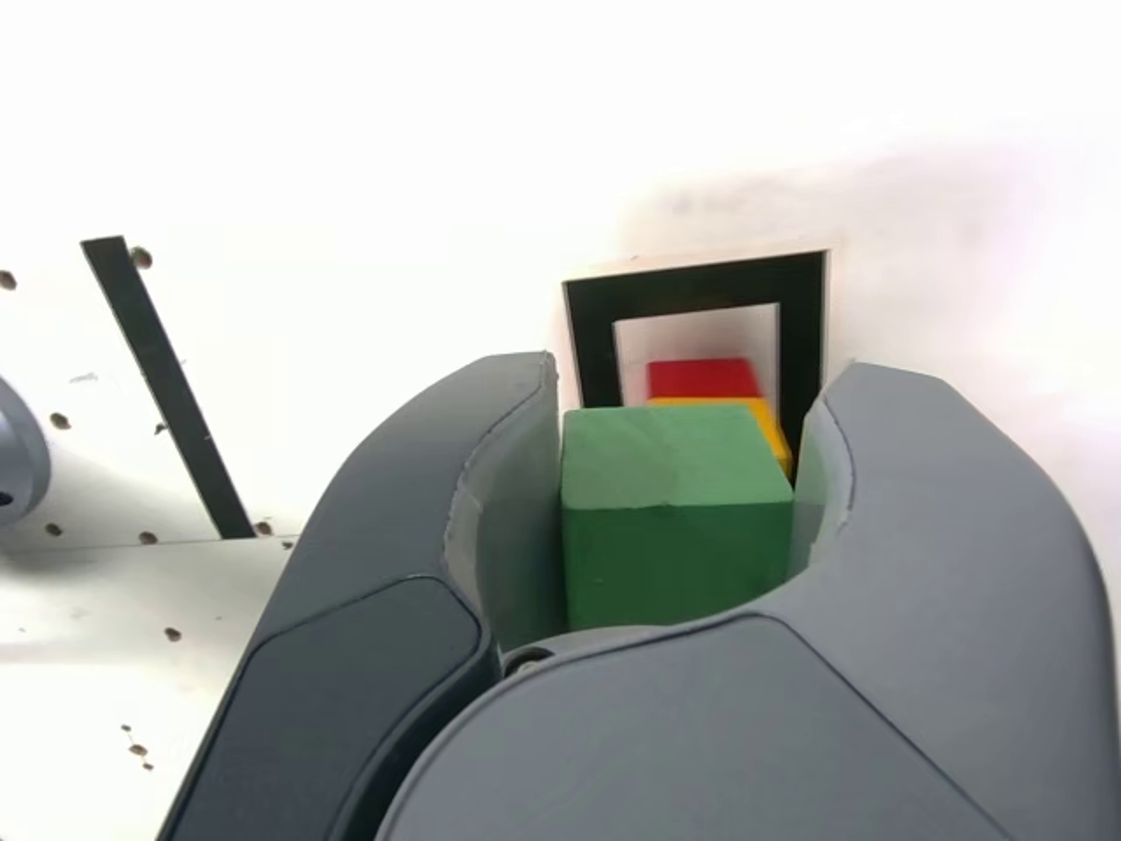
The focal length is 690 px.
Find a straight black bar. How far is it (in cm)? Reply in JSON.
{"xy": [107, 254], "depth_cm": 27.4}
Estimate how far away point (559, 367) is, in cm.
27.9
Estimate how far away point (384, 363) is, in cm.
28.5
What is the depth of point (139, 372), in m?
0.298
